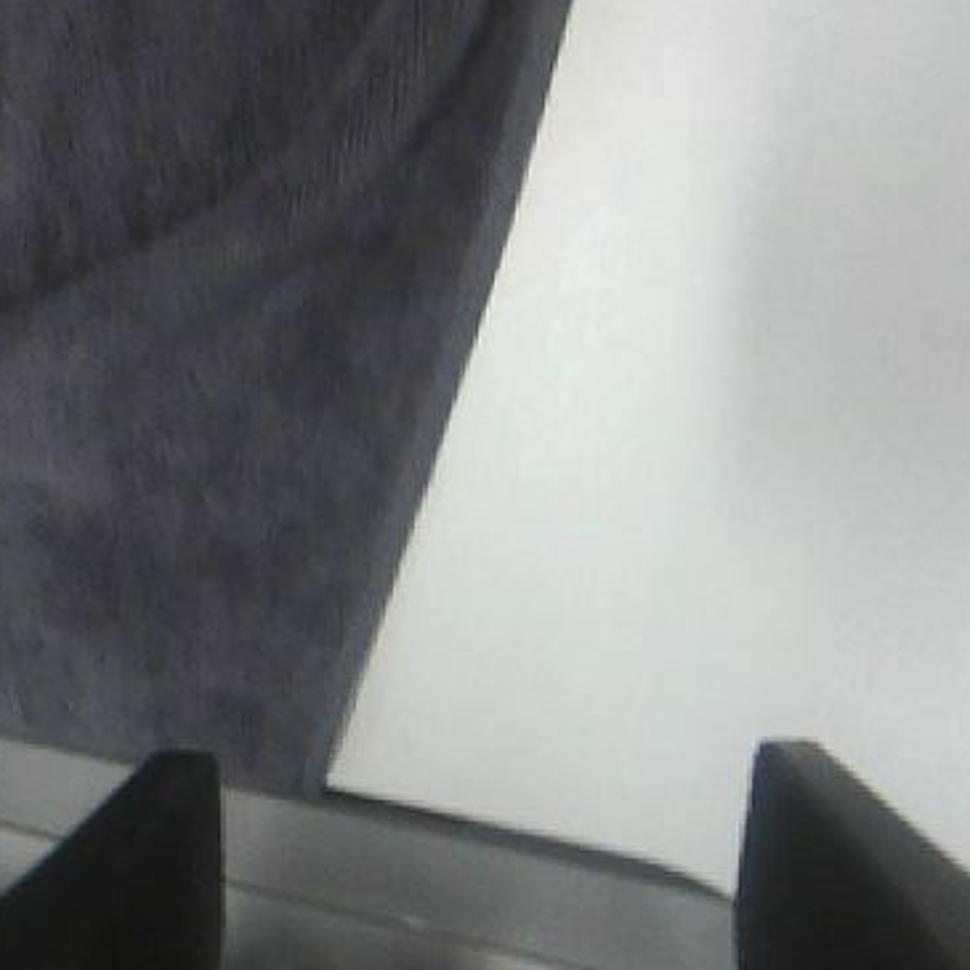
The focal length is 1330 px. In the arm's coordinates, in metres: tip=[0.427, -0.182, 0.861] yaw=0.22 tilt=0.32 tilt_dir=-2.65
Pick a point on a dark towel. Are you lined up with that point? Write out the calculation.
Dark towel: pixel (62, 240)
Going straight down, the gripper lands at: (674, 390)
Error right in the picture ~ -0.114 m
Error up in the picture ~ 0.015 m
Picture right, in the arm's axes = (cos(yaw), sin(yaw)) = (cos(0.22), sin(0.22)) = (0.976, 0.218)
Picture up, in the arm's axes = (-sin(yaw), cos(yaw)) = (-0.218, 0.976)
Move = error right * picture right + error up * picture up = -0.114 * (0.976, 0.218) + 0.015 * (-0.218, 0.976) = (-0.115, -0.010) m
New position = tip + move = (0.427, -0.182) + (-0.115, -0.010) = (0.312, -0.192) m
Length of the move = sqrt((-0.115)**2 + (-0.010)**2) = 0.115 m
Lined up (within 0.02 m)? 0.115 >= 0.02, so no
